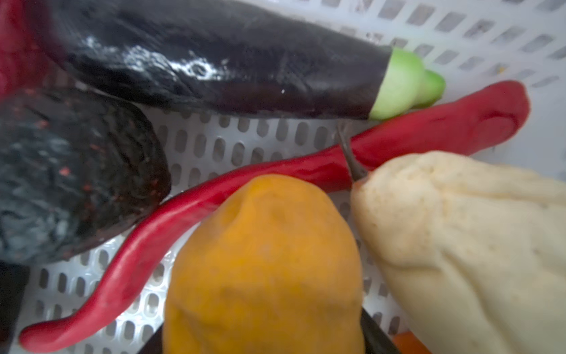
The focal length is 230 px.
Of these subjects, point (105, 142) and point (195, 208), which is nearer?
point (105, 142)

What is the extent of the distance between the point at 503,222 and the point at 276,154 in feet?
0.272

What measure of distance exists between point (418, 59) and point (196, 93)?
0.263 ft

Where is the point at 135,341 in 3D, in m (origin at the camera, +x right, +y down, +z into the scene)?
(-0.080, 0.083, 0.118)

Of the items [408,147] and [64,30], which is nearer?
[64,30]

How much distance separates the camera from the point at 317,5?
0.083 meters

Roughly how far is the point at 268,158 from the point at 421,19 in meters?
0.077

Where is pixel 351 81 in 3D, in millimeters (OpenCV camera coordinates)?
(23, -30, 78)

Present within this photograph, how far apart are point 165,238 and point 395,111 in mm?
103

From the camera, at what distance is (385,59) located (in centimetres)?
8.0

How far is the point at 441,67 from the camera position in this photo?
9.8cm

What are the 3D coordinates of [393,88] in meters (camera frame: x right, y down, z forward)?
(0.039, -0.030, 0.083)

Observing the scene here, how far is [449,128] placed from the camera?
92 mm

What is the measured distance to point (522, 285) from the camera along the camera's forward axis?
0.177ft

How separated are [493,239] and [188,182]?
4.51 inches

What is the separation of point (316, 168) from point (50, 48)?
9.7 cm

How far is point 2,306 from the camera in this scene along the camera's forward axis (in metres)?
0.094

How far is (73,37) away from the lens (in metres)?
0.064

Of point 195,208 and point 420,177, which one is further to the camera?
point 195,208

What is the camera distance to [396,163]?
0.243 ft

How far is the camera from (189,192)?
0.299 ft
